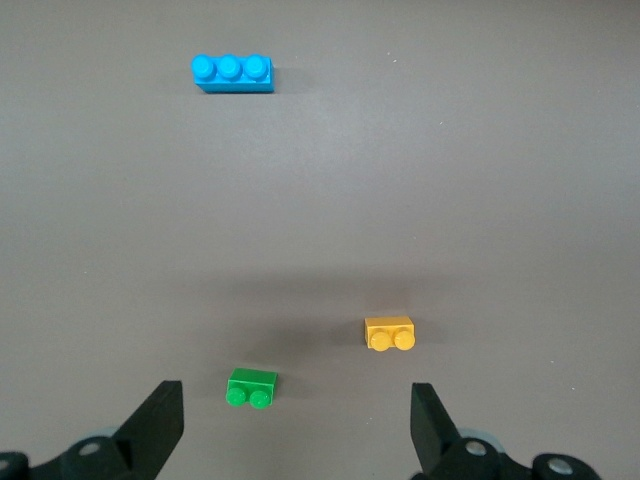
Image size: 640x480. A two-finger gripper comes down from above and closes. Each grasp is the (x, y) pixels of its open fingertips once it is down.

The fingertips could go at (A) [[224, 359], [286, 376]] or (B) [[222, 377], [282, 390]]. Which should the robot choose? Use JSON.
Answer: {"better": "B", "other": "slips"}

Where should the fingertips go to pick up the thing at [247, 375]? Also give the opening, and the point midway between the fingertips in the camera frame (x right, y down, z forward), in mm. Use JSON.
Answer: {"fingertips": [[224, 377], [279, 394]], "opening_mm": 81, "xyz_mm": [-101, 199, 544]}

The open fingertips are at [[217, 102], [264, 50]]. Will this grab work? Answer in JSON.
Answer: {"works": true}

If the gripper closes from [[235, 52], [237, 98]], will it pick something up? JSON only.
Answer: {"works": true}

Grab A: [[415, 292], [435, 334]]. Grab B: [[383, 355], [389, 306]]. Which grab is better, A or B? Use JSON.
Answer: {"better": "B", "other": "misses"}

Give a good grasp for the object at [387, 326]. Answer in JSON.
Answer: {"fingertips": [[357, 334], [419, 328]]}

